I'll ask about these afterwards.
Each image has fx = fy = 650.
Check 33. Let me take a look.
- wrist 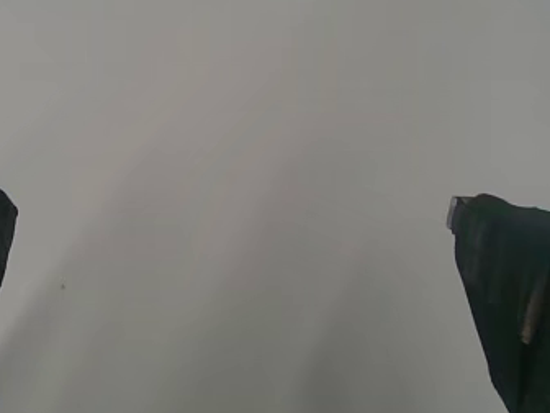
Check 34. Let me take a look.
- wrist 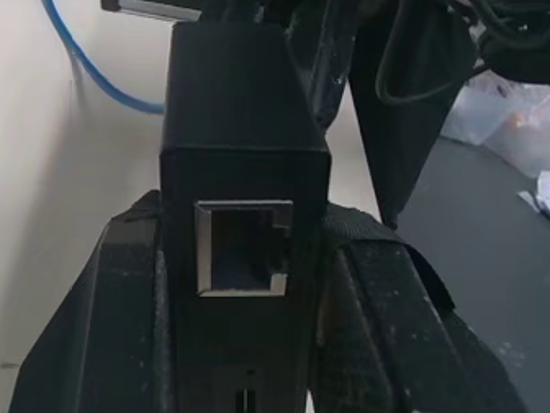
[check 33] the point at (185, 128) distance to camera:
18.5 cm
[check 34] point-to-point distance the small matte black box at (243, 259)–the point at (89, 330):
2.3 cm
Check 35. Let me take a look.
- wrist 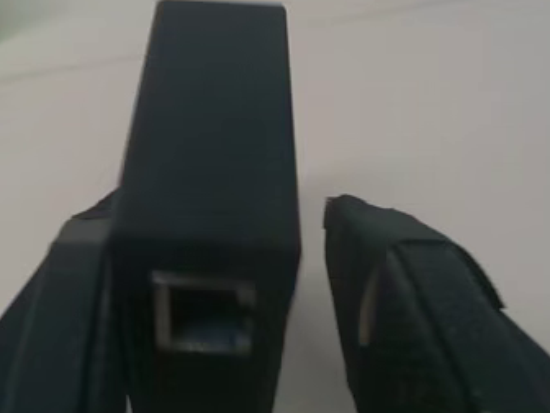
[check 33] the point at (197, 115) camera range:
18.7 cm
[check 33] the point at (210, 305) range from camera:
15.7 cm
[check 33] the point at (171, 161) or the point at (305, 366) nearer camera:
The point at (305, 366)
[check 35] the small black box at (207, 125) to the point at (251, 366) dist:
3.0 cm
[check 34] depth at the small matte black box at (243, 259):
8.1 cm
